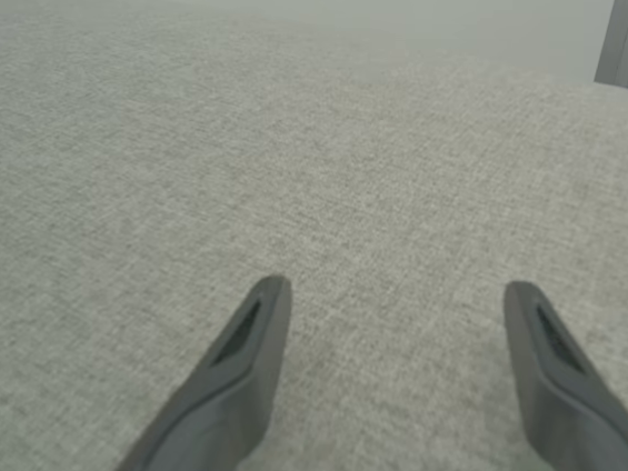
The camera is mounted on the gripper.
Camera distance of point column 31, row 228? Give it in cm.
15.2cm
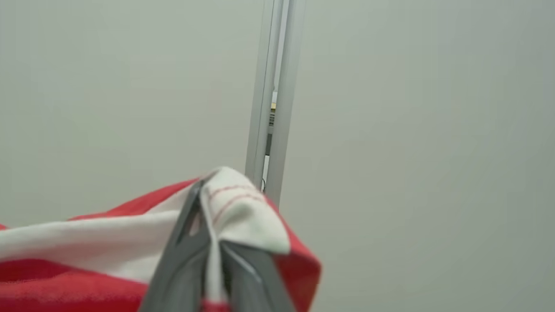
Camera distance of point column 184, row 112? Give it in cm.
73.5cm
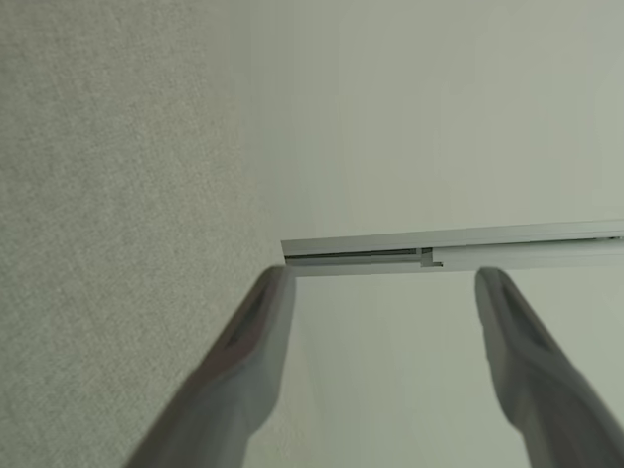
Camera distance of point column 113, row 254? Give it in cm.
21.6cm
